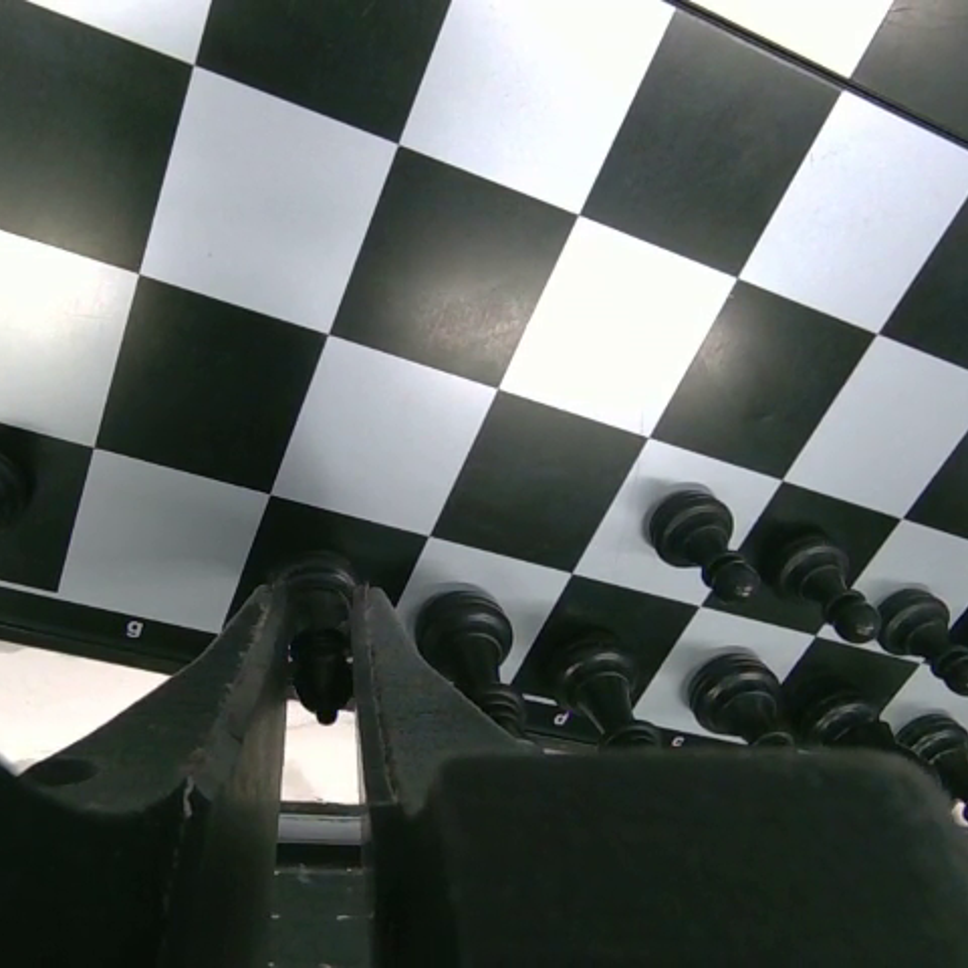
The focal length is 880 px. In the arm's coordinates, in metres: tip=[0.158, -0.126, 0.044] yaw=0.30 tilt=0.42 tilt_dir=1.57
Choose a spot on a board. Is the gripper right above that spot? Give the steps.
Board: pixel (388, 281)
Spot straight below the gripper: (320, 604)
Error right in the picture ≈ 0.013 m
Error up in the picture ≈ 0.050 m
Picture right, in the arm's axes = (cos(yaw), sin(yaw)) = (cos(0.30), sin(0.30)) = (0.955, 0.296)
Picture up, in the arm's axes = (-sin(yaw), cos(yaw)) = (-0.296, 0.955)
Move = error right × picture right + error up × picture up = 0.013 × (0.955, 0.296) + 0.050 × (-0.296, 0.955) = (-0.002, 0.052) m
Target = tip + move = (0.158, -0.126) + (-0.002, 0.052) = (0.156, -0.074) m
Distance to move = √((-0.002)² + 0.052²) = 0.052 m
Lined up (within 0.02 m)? 0.052 ≥ 0.02, so no
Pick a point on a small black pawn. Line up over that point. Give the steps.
Small black pawn: pixel (690, 525)
Spot straight below the gripper: (320, 604)
Error right in the picture ≈ 0.072 m
Error up in the picture ≈ 0.004 m
Picture right, in the arm's axes = (cos(yaw), sin(yaw)) = (cos(0.30), sin(0.30)) = (0.955, 0.296)
Picture up, in the arm's axes = (-sin(yaw), cos(yaw)) = (-0.296, 0.955)
Move = error right × picture right + error up × picture up = 0.072 × (0.955, 0.296) + 0.004 × (-0.296, 0.955) = (0.068, 0.025) m
Target = tip + move = (0.158, -0.126) + (0.068, 0.025) = (0.226, -0.101) m
Distance to move = √(0.068² + 0.025²) = 0.072 m
Lined up to begin with (within 0.02 m)? 0.072 ≥ 0.02, so no
